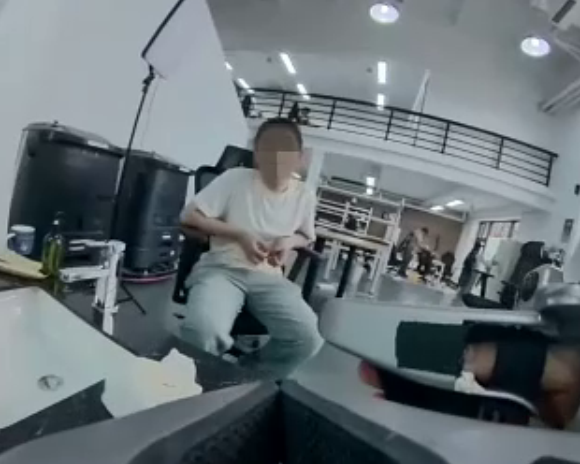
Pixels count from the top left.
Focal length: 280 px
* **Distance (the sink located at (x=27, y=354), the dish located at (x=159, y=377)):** 10.8 inches.
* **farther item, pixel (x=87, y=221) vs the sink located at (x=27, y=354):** Pixel (x=87, y=221).
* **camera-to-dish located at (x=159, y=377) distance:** 14.8 inches.
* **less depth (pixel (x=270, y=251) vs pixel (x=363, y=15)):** Pixel (x=270, y=251).
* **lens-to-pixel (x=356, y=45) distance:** 244.8 inches.
